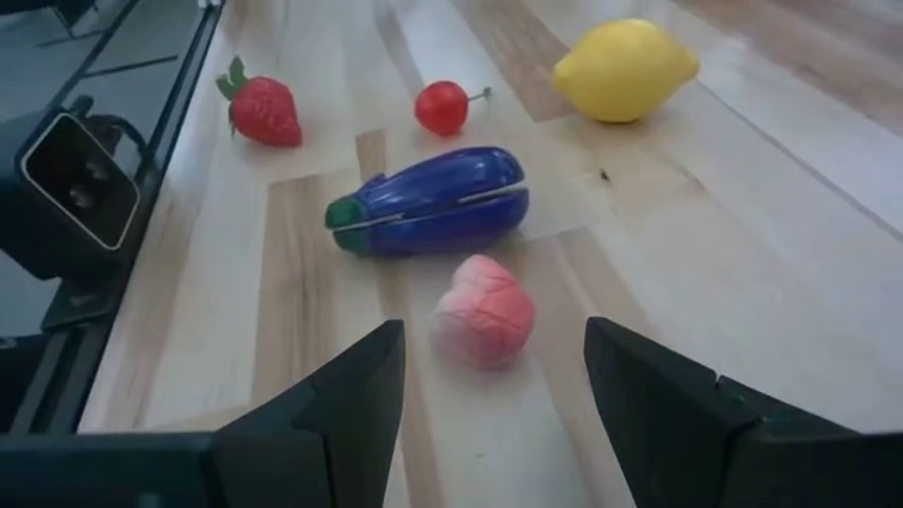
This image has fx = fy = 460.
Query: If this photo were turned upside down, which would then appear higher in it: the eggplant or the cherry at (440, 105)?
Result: the eggplant
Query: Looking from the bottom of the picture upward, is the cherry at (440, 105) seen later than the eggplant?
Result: yes
